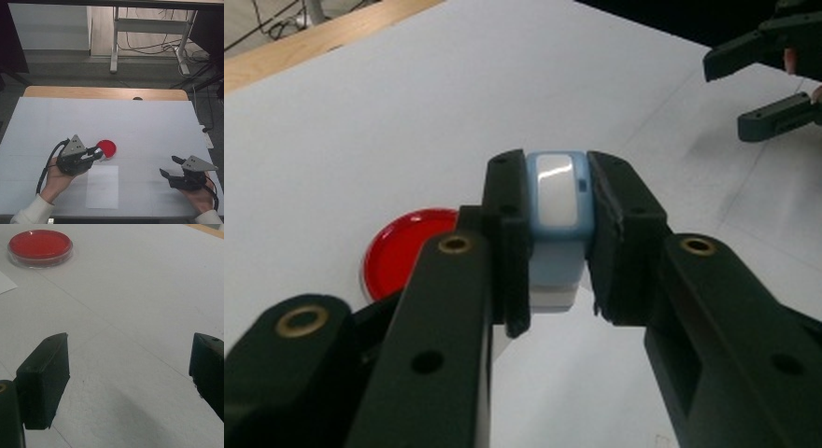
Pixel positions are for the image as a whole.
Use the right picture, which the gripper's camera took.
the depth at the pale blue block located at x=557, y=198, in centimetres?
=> About 10.1 cm
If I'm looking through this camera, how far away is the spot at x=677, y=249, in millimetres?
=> About 77 mm
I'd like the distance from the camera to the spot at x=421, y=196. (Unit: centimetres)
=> About 27.9 cm
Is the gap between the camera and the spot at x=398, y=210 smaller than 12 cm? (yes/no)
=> No
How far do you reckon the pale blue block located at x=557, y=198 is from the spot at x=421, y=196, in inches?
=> About 7.6 in
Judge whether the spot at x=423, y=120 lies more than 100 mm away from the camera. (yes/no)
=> Yes
